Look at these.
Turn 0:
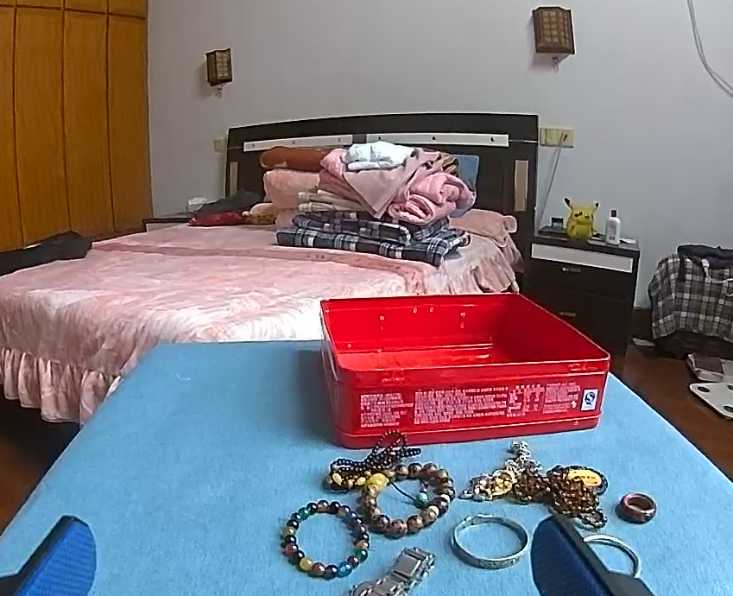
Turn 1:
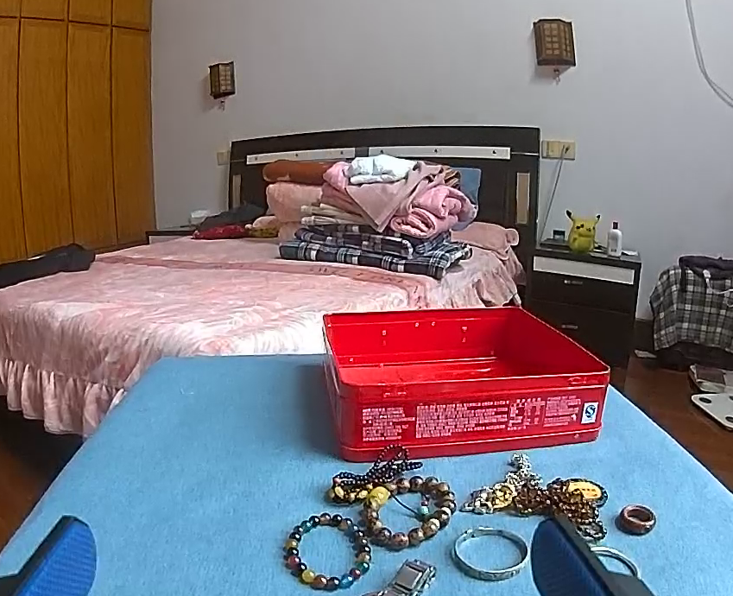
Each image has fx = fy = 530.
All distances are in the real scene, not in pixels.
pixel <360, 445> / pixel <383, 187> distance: 4.3 feet
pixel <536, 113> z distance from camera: 8.0 feet
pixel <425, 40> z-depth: 8.6 feet
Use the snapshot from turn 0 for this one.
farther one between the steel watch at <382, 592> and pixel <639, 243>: Pixel <639, 243>
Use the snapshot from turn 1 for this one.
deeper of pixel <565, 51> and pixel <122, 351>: Pixel <565, 51>
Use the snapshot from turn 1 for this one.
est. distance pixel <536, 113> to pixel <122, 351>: 7.3 feet
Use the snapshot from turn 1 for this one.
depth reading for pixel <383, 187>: 5.3 feet
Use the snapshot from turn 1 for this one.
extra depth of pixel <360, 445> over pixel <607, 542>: 0.3 feet
